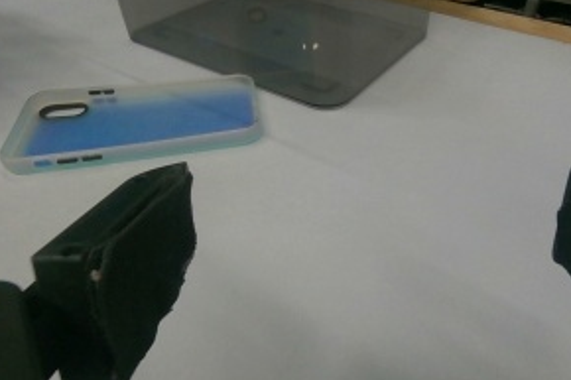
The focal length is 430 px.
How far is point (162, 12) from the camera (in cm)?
32.5
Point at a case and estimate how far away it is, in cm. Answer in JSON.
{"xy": [134, 123], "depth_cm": 27.6}
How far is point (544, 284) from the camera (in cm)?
18.6
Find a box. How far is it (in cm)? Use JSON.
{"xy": [278, 6], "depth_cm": 25.8}
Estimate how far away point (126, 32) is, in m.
0.387
